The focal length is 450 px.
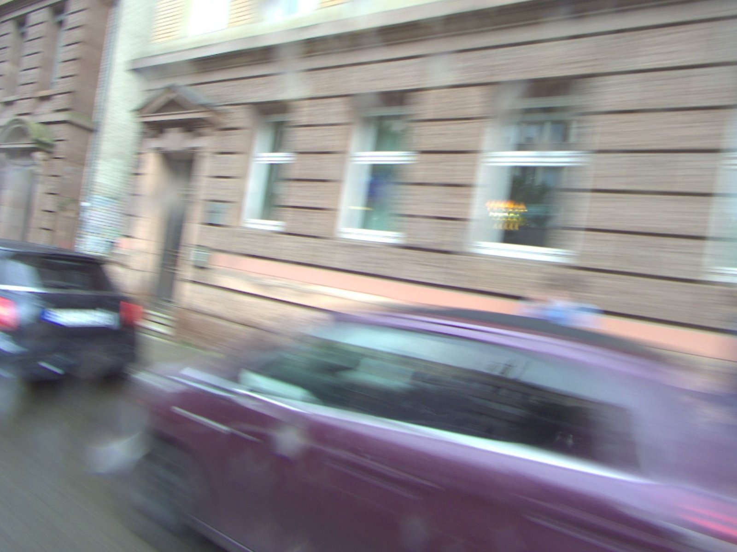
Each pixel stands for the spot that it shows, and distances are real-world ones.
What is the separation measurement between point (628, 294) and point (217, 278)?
5.93m

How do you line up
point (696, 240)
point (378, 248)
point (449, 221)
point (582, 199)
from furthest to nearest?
1. point (378, 248)
2. point (449, 221)
3. point (582, 199)
4. point (696, 240)

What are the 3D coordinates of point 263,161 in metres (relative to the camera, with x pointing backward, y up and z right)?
(-7.96, 1.90, -1.81)

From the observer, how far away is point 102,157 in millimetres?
11663

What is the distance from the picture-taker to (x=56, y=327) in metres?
4.47

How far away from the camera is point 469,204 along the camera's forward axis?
5.40 meters

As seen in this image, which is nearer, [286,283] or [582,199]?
[582,199]

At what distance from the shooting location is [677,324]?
419 centimetres

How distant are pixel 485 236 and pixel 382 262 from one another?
1354 millimetres

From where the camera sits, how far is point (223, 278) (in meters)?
7.40

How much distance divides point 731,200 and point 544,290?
71.7 inches

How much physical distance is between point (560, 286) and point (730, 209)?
63.1 inches

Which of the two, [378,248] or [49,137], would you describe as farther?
[49,137]

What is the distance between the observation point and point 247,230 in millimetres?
7490

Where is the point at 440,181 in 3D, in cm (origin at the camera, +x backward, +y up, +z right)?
(-564, 113, 89)

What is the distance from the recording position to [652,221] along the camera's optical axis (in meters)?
4.37

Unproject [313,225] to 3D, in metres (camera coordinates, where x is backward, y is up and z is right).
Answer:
(-6.63, 0.71, -0.78)

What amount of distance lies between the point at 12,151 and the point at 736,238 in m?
15.0

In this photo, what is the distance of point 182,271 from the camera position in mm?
7925

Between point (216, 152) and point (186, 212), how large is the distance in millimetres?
1473

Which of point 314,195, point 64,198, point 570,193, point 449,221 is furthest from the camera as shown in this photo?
point 64,198

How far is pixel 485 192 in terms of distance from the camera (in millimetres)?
5711
